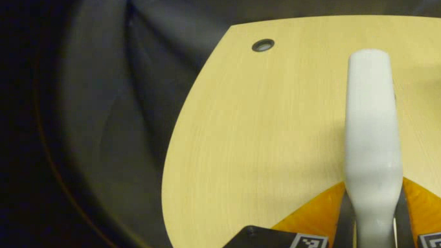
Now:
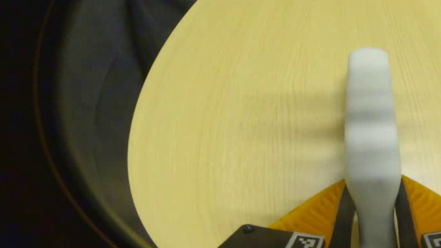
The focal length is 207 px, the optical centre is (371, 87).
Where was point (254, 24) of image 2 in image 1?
[279, 92]
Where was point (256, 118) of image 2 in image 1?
[308, 182]
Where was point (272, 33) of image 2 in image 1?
[302, 103]
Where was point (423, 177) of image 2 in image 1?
out of view
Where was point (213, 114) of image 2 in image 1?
[261, 180]
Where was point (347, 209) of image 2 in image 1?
on the gripper
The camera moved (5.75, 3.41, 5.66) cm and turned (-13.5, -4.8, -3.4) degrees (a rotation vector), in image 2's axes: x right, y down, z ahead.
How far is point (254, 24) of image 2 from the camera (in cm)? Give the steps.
Match in image 1: (279, 92)
Lens distortion: too large to triangulate
Depth: about 27.2 cm
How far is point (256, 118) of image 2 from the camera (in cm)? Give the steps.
Match in image 1: (308, 182)
Lens distortion: too large to triangulate
Depth: about 18.9 cm
